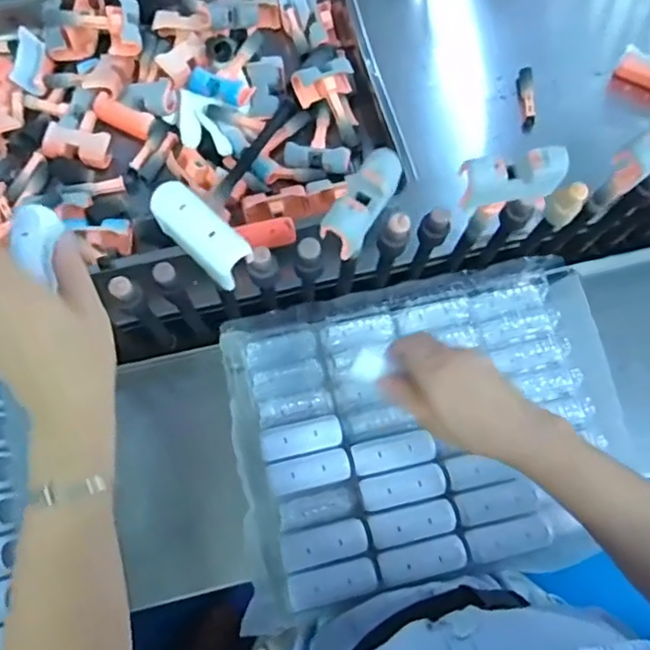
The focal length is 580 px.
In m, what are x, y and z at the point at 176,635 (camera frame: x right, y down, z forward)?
(-0.238, 0.500, 0.924)

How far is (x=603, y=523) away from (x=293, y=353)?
30.3cm

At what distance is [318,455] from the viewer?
0.524m

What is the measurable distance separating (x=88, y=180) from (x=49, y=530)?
0.475 m

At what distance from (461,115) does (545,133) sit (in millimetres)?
175

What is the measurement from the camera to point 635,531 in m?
0.375

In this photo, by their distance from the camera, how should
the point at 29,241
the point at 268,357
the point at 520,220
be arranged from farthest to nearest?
the point at 268,357 > the point at 520,220 > the point at 29,241

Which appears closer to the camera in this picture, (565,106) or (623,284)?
(623,284)

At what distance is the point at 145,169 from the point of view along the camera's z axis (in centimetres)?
68.7

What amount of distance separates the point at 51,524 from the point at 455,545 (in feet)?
1.068

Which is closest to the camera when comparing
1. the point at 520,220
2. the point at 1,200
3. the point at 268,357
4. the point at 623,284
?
the point at 520,220

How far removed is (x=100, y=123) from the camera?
71.9cm

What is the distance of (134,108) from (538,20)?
2.557ft

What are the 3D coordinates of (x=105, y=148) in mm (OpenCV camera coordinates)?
(-258, -208, 691)

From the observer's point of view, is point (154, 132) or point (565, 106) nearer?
point (154, 132)

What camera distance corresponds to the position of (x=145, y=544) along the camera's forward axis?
59.0cm

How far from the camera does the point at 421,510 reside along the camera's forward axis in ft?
1.670

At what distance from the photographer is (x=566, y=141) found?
1.186 m

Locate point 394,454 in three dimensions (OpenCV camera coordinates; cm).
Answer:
(6.3, 11.7, 52.2)

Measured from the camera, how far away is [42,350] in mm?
346

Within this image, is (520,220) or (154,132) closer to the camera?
(520,220)

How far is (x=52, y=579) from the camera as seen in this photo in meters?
0.328

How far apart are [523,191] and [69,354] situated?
32.7 centimetres
